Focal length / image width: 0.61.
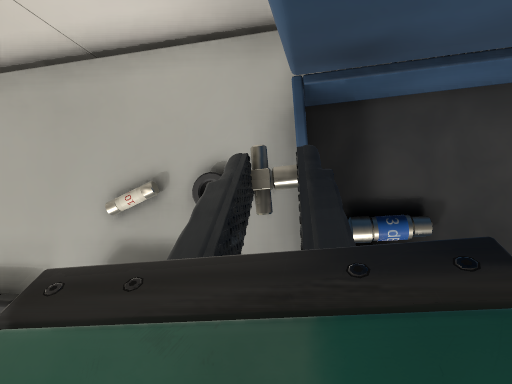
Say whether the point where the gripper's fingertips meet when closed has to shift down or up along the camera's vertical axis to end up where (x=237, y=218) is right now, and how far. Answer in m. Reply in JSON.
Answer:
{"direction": "down", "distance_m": 0.024}

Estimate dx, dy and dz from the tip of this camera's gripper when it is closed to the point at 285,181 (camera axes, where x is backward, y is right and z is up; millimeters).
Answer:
(7, 5, -7)

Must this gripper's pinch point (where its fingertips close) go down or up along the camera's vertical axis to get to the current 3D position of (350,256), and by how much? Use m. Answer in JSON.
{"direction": "down", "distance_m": 0.028}

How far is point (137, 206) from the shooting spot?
31.3 centimetres

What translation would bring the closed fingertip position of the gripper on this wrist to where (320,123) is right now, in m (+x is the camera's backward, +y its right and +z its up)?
(-0.090, 0.044, 0.045)

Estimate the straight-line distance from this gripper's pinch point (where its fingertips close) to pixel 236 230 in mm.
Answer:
64

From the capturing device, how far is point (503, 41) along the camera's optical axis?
0.16 meters

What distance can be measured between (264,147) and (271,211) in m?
0.04

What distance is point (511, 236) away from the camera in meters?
0.25

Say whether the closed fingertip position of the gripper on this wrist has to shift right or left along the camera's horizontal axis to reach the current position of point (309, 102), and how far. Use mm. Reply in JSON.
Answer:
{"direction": "right", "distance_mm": 33}

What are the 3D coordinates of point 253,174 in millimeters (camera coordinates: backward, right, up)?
(-181, -1, 10)

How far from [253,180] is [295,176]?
2.4 cm

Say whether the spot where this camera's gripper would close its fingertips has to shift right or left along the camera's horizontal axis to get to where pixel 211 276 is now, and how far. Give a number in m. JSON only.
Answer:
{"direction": "left", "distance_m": 0.021}

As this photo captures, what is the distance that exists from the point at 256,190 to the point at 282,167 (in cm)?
2.0

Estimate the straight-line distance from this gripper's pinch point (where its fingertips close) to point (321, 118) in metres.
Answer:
0.11

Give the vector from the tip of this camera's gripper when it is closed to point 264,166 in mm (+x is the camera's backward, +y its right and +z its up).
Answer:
(2, -6, 1)

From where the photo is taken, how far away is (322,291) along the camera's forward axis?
0.06m

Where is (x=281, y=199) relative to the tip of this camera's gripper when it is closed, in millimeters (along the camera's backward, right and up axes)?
(-106, 12, -20)

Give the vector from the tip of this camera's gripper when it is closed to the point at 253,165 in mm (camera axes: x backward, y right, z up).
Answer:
(1, -12, 2)

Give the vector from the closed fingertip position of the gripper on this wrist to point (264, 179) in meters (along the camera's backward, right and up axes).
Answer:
(0.005, -0.006, -0.006)
